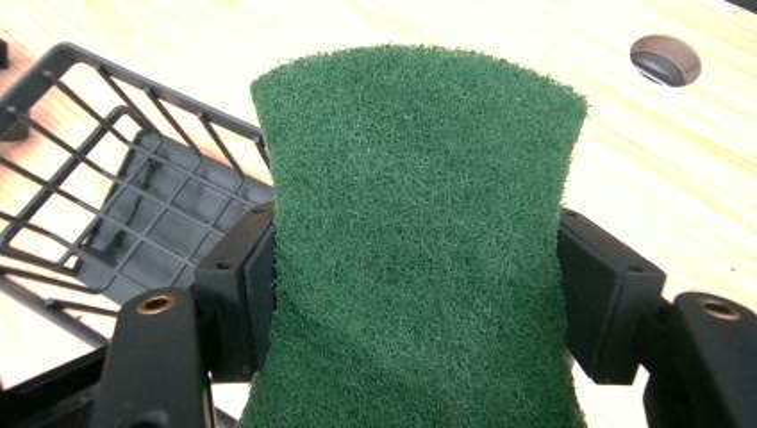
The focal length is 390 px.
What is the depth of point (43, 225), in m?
0.246
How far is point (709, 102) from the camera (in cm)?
27.0
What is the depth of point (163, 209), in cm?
19.8
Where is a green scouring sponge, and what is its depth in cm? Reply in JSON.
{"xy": [422, 136], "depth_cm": 7.0}
